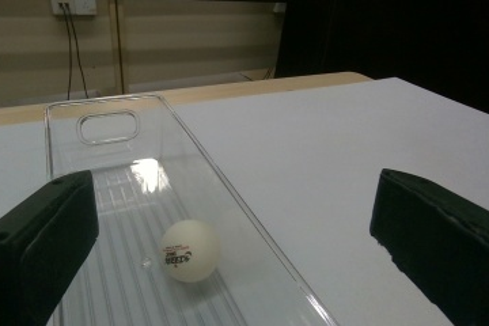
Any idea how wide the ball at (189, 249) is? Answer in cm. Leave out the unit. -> 3.6
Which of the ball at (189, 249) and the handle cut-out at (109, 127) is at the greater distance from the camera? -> handle cut-out
